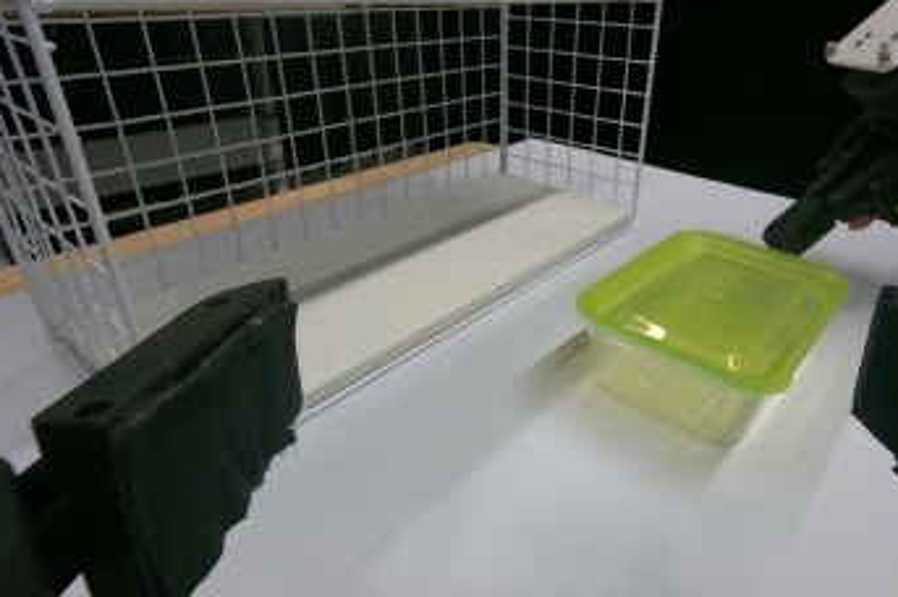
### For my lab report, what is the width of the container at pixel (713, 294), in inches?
4.5

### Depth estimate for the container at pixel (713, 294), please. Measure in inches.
14.1

